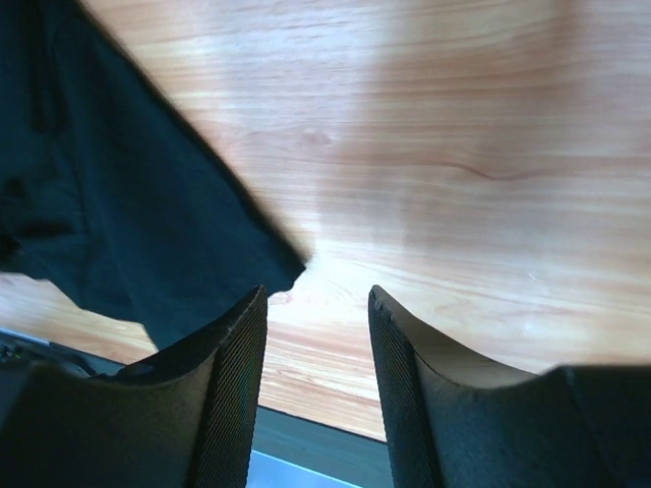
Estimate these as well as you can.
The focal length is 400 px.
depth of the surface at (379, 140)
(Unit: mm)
Approx. 130 mm.
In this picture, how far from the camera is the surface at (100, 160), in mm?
Approx. 173 mm.
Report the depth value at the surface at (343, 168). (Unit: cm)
Approx. 14.3 cm.
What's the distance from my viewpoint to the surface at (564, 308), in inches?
Approx. 6.0 in.
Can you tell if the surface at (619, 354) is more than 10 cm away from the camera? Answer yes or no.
Yes.
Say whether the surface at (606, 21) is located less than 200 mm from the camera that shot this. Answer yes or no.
Yes.
